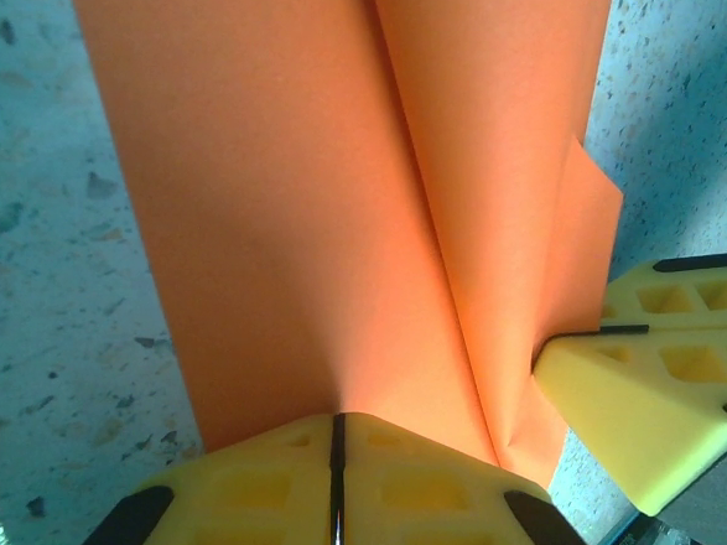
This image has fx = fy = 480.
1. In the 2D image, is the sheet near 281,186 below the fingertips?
No.
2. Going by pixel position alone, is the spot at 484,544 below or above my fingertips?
Below.
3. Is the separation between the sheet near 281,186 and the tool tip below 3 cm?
No.
